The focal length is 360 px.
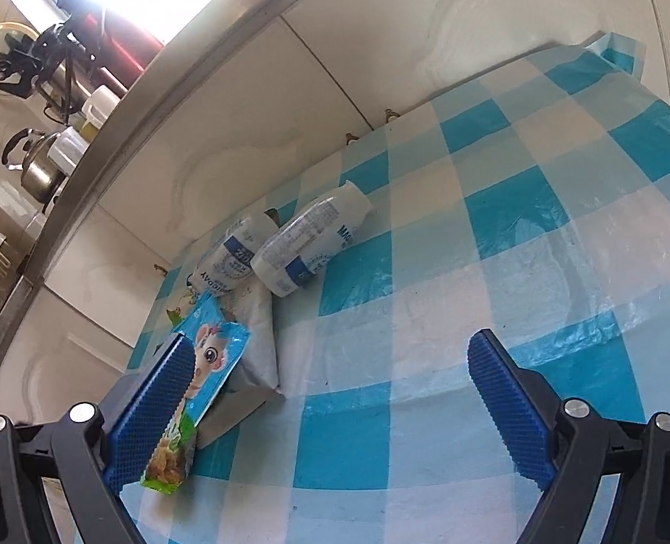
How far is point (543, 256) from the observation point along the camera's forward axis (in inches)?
6.29

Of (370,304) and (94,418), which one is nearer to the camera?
(94,418)

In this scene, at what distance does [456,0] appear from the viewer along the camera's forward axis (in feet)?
0.840

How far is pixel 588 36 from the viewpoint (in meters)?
0.252

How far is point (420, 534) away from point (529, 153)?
22.8 centimetres

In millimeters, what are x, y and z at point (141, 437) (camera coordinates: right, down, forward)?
(-48, 43, 74)

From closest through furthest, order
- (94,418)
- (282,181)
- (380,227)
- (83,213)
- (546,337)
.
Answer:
(94,418), (546,337), (380,227), (282,181), (83,213)

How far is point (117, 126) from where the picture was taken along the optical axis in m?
0.351

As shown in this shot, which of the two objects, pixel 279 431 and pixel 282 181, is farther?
pixel 282 181

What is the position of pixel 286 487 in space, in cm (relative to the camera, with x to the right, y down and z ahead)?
(-2.6, 11.8, 16.9)

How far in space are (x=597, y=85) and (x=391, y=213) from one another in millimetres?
199

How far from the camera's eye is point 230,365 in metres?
0.183

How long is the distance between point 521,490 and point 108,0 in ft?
3.218

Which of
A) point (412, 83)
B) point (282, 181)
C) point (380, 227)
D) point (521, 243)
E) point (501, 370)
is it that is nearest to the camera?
point (501, 370)

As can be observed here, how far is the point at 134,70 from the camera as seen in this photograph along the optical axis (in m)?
0.637

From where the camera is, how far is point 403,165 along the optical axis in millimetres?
289

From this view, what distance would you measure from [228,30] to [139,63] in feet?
1.836

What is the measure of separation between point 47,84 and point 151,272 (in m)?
0.635

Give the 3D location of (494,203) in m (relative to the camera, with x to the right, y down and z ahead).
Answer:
(0.098, -0.041, 0.201)

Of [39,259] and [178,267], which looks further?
[39,259]

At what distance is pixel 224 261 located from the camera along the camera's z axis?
0.925ft

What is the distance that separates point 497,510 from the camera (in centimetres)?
10.5

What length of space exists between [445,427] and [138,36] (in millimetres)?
900
